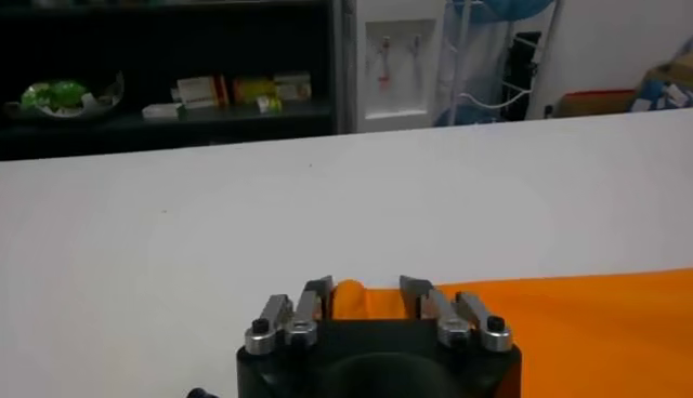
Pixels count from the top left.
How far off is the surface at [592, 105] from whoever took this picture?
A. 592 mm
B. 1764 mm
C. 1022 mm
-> B
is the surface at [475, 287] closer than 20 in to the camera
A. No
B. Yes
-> B
